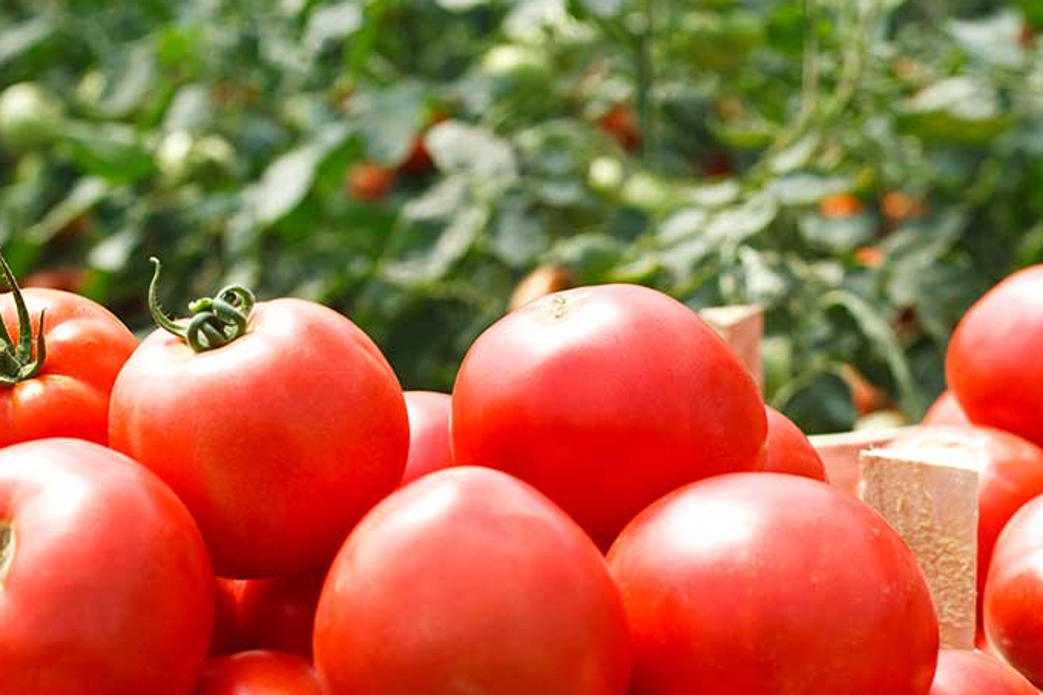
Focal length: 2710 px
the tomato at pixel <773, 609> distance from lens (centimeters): 64
